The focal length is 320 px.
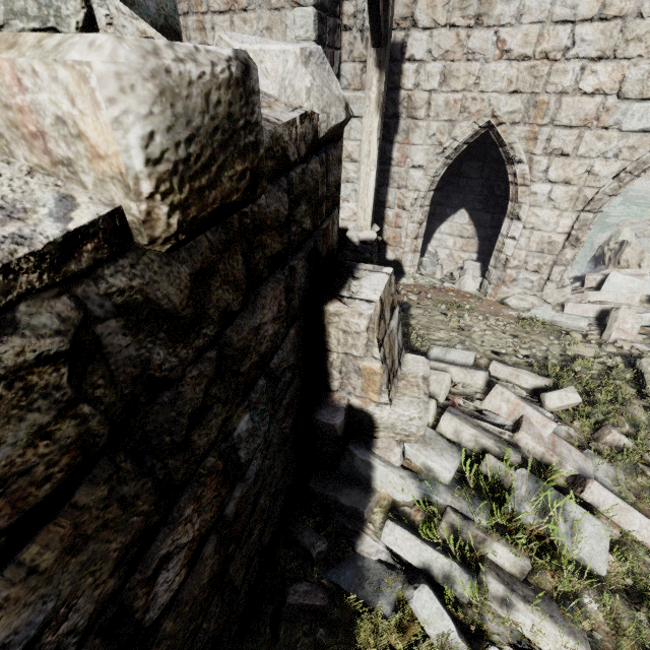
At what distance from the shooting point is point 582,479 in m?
2.79

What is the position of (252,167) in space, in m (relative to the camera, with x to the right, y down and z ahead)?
(-0.25, -0.55, 1.14)

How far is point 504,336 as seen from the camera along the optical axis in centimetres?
512

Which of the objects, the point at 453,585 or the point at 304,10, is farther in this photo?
the point at 304,10

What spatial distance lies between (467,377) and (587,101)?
4745 millimetres

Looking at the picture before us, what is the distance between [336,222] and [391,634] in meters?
3.03

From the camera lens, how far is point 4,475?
0.65 m

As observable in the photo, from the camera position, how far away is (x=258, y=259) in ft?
4.91

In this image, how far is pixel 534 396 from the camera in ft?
12.9

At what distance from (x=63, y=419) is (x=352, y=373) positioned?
2158 millimetres

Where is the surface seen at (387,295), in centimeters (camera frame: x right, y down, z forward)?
(52, -25, 273)

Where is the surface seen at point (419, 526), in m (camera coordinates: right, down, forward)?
(0.74, 1.56, 2.52)

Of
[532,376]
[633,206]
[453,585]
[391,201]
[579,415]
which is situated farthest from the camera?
[633,206]

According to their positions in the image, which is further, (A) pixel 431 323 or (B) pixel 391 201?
(B) pixel 391 201

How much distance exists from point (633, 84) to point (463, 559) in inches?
256

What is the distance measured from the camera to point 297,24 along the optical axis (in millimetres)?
5059

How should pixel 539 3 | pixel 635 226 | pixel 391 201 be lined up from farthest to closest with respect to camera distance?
pixel 635 226, pixel 391 201, pixel 539 3

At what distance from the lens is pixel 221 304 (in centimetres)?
128

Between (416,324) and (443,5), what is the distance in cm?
499

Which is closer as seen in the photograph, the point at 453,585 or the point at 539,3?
the point at 453,585

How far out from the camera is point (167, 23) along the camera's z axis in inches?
86.4

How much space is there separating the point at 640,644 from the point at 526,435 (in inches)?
55.9

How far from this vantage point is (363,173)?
564cm
